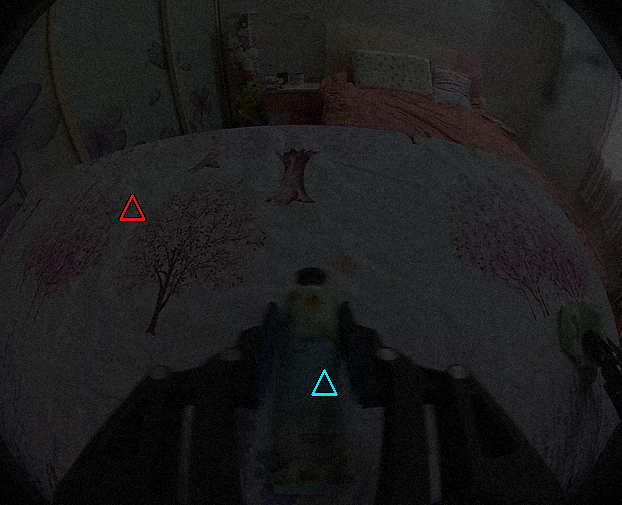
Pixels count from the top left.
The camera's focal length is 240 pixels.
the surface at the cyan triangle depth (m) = 0.090
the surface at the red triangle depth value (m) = 0.192
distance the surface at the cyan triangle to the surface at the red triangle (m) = 0.236
